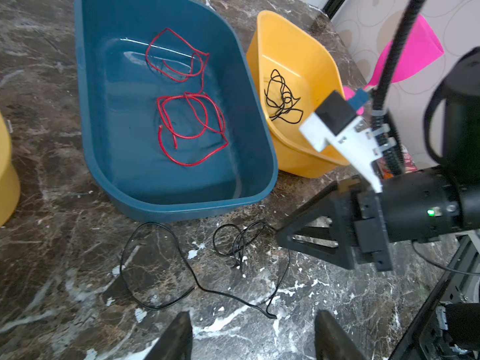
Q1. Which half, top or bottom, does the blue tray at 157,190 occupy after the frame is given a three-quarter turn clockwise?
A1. bottom

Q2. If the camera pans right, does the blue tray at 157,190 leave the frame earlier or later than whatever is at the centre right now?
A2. earlier

